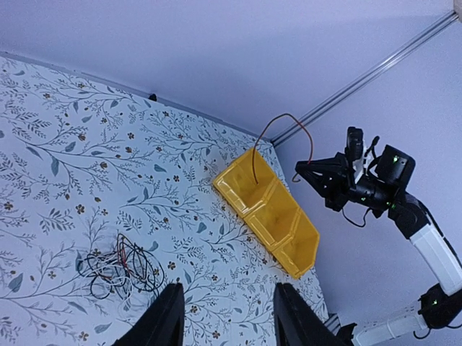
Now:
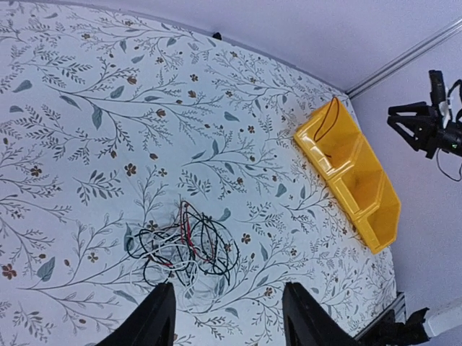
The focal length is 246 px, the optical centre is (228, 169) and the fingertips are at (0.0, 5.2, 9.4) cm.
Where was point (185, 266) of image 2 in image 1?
[123, 284]
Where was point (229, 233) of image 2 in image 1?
[157, 261]
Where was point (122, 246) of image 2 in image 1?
[74, 267]
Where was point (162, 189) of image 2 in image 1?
[104, 225]
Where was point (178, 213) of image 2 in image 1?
[116, 244]
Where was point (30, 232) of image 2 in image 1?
[4, 253]
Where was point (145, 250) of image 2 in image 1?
[92, 270]
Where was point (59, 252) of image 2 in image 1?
[26, 270]
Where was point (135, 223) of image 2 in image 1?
[83, 250]
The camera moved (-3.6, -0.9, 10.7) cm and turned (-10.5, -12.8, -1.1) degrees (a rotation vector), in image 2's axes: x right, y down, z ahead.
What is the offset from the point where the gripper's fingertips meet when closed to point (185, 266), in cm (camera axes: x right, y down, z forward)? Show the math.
In image 1: (123, 284)
Lens distortion: too large to triangulate
Estimated depth ≈ 30.4 cm
Right of the camera ≈ -5.7 cm
Down from the camera ≈ 12.7 cm
From the fingertips = (right, down, depth) - fingertips = (-5.7, 12.7, 30.4) - (0.0, 5.2, 9.4) = (-5.7, 7.5, 21.0) cm
If I closed now, would that point be between the fingertips? no
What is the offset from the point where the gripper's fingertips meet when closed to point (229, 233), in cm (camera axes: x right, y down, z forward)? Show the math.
In image 1: (157, 261)
Lens distortion: too large to triangulate
Estimated depth ≈ 35.4 cm
Right of the camera ≈ 0.0 cm
Down from the camera ≈ 9.5 cm
From the fingertips = (right, down, depth) - fingertips = (0.0, 9.5, 35.4) - (0.0, 5.2, 9.4) = (0.0, 4.3, 26.0) cm
If I closed now, would that point be between the fingertips? no
